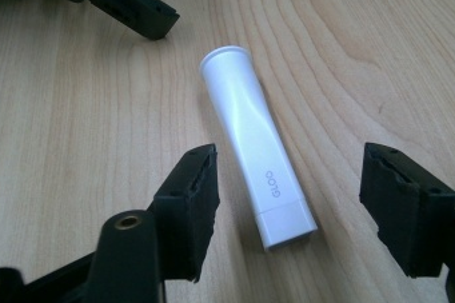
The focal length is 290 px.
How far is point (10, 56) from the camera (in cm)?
17.1
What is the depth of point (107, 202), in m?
0.127
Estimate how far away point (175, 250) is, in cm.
6.9
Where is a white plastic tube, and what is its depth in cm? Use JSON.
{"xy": [283, 218], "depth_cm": 10.1}
